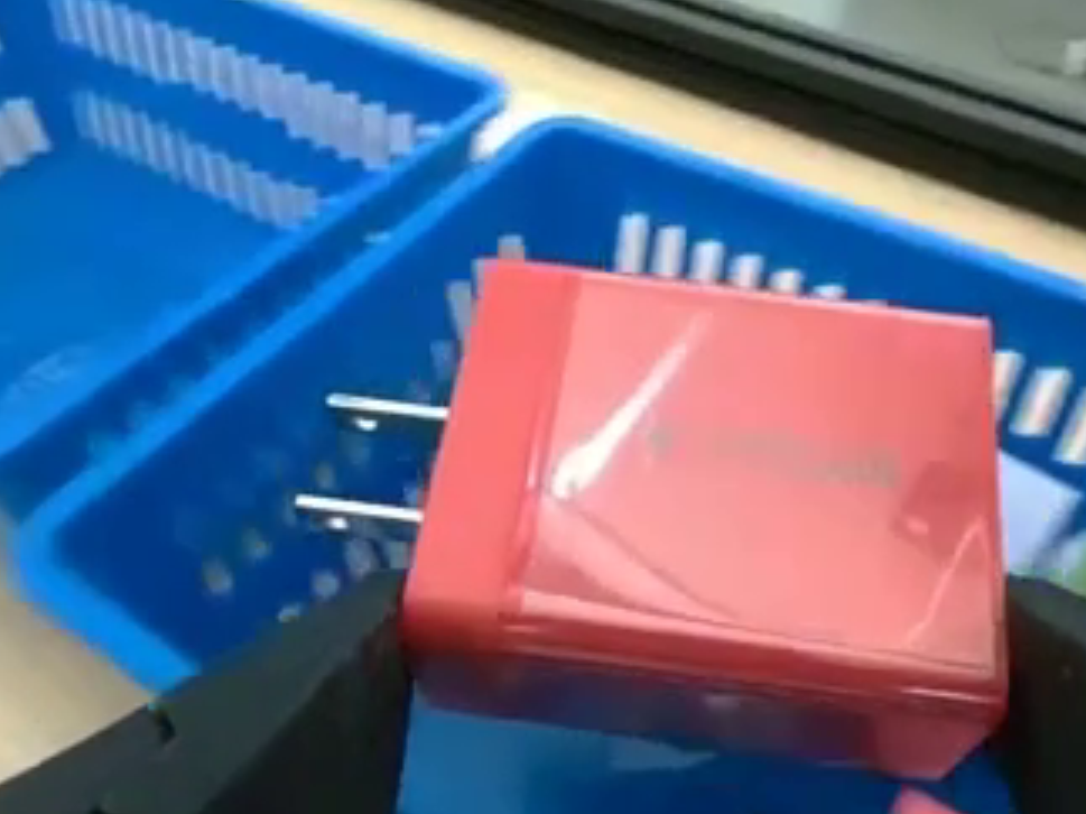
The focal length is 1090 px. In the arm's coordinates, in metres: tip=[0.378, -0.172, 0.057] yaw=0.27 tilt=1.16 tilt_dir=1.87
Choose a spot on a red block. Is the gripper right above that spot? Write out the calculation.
Red block: pixel (717, 502)
Going straight down, the gripper lands at: (688, 611)
Error right in the image ≈ 0.002 m
Error up in the image ≈ 0.000 m
Image right, in the arm's axes = (cos(yaw), sin(yaw)) = (cos(0.27), sin(0.27)) = (0.964, 0.267)
Image up, in the arm's axes = (-sin(yaw), cos(yaw)) = (-0.267, 0.964)
Move = error right · image right + error up · image up = 0.002 · (0.964, 0.267) + 0.000 · (-0.267, 0.964) = (0.002, 0.001) m
Target = tip + move = (0.378, -0.172) + (0.002, 0.001) = (0.380, -0.171) m
Length of the move = √(0.002² + 0.001²) = 0.002 m
Lined up (within 0.02 m)? 0.002 < 0.02, so yes
